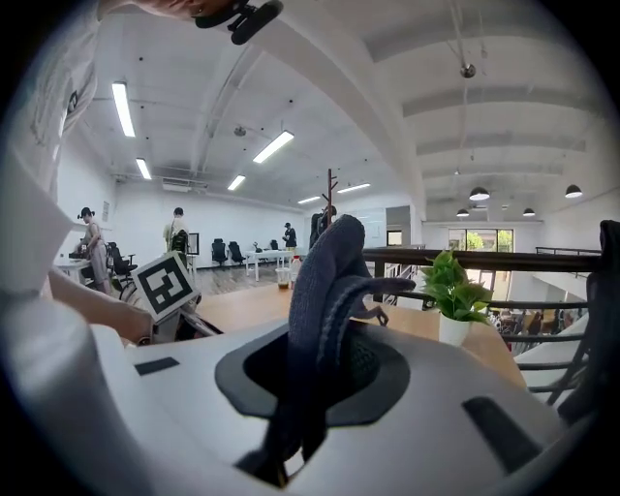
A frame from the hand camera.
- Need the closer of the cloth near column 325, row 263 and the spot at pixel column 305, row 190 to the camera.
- The cloth near column 325, row 263.
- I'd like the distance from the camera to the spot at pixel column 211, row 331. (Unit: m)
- 0.154 metres.
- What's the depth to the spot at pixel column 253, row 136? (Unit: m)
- 2.867 metres.
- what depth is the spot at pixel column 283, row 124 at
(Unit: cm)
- 263.0 centimetres.
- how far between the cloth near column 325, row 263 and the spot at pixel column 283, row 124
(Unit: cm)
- 376.6 centimetres.
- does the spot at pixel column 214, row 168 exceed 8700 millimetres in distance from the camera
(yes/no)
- No.
